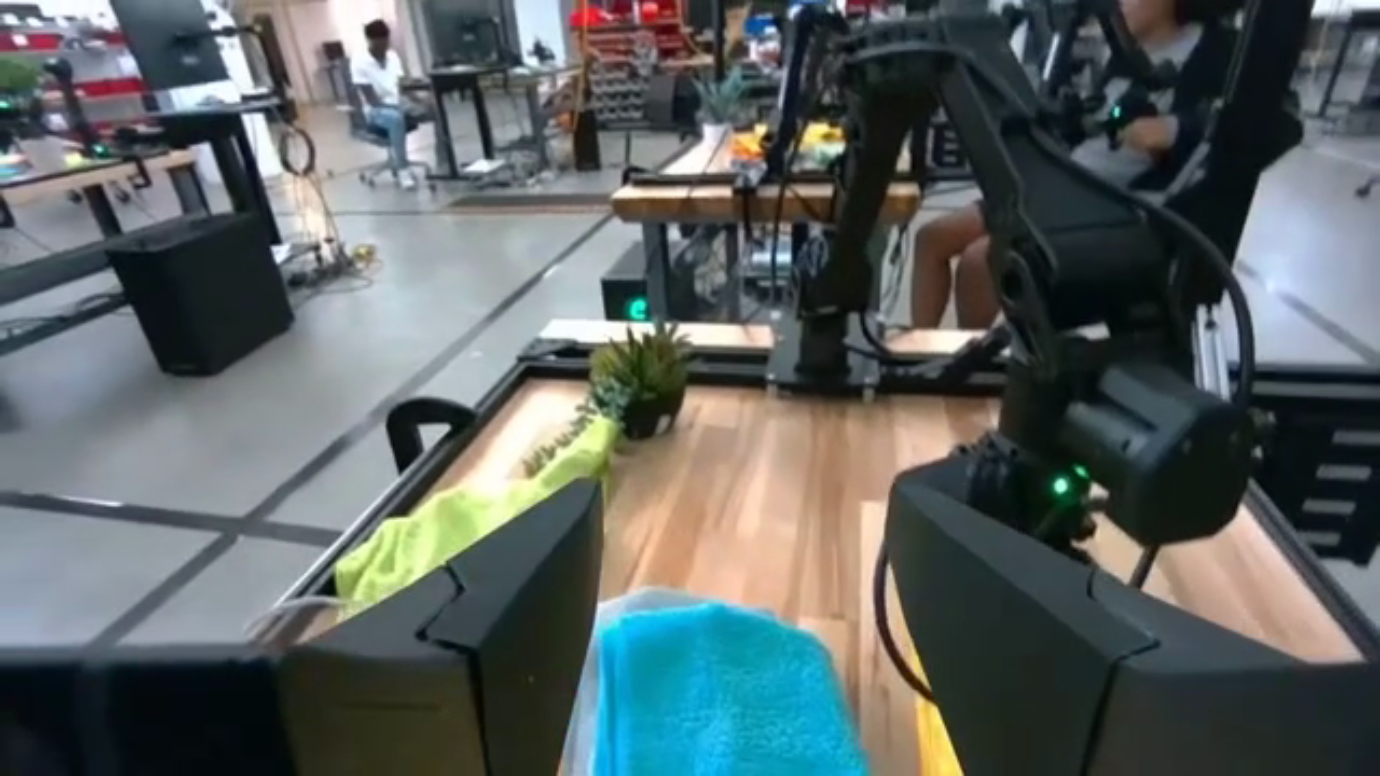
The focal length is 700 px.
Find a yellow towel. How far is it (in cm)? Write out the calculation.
Position in the image: (419, 539)
Endpoints: (337, 586), (618, 430)
Size in pixels = sqrt((618 - 337)**2 + (586 - 430)**2) = 321 px
Actual size ~ 27.4 cm
Distance = focal length * actual size / size in pixels = 700 * 27.4 / 321 = 59.8 cm
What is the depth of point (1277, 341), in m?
2.58
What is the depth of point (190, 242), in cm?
296.2
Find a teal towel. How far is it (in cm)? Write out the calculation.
Position in the image: (721, 693)
Endpoints: (600, 689), (839, 689)
Size in pixels = 839 - 600 = 239 px
Actual size ~ 13.7 cm
Distance = focal length * actual size / size in pixels = 700 * 13.7 / 239 = 40.1 cm
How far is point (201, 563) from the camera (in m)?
1.96
